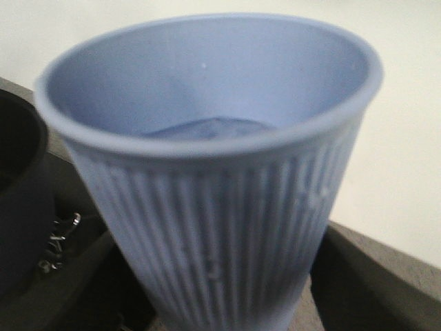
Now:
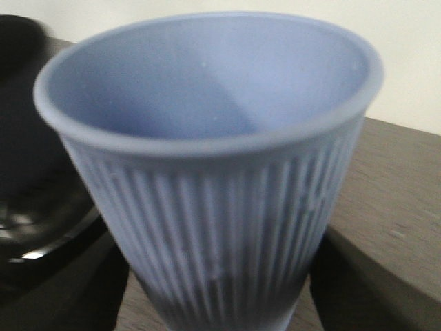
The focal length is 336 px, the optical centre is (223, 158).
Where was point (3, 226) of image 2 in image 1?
out of view
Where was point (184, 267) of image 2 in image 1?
moved
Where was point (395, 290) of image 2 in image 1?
on the gripper
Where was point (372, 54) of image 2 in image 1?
moved
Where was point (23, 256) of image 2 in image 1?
out of view
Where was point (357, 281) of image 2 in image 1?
on the gripper
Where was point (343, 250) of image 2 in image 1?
on the gripper
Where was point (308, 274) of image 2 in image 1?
on the gripper
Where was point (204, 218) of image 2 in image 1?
moved
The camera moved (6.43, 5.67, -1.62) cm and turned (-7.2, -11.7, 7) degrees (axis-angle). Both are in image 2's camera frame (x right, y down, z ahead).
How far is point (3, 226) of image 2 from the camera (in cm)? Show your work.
Match in image 1: out of view, so can't triangulate
Depth by eye: about 28.4 cm
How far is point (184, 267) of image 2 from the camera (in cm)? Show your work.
Match in image 1: it moved, so can't triangulate
Depth by eye: about 7.7 cm
